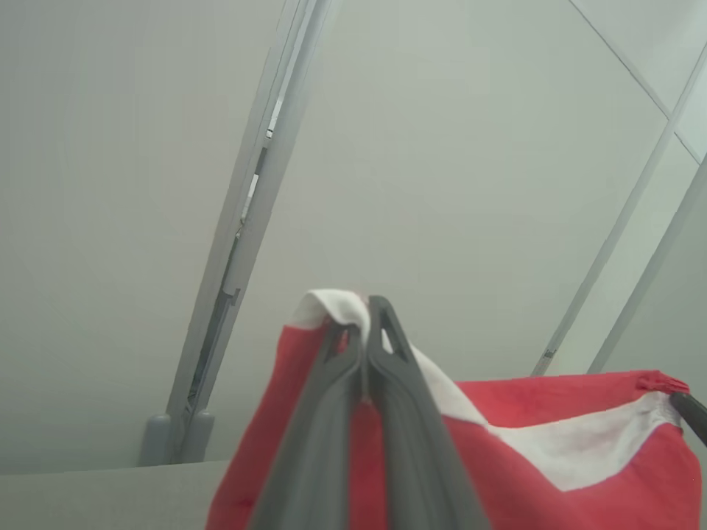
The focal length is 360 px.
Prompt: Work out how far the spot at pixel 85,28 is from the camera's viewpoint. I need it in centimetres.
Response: Approx. 42.0 centimetres

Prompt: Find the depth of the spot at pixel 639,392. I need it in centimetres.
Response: Approx. 21.9 centimetres

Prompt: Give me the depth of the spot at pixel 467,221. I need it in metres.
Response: Approx. 0.808 metres

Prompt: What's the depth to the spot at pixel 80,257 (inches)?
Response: Approx. 19.7 inches

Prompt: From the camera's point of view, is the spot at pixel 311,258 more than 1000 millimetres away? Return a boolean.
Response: False

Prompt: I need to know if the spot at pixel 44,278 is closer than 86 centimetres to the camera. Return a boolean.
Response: True

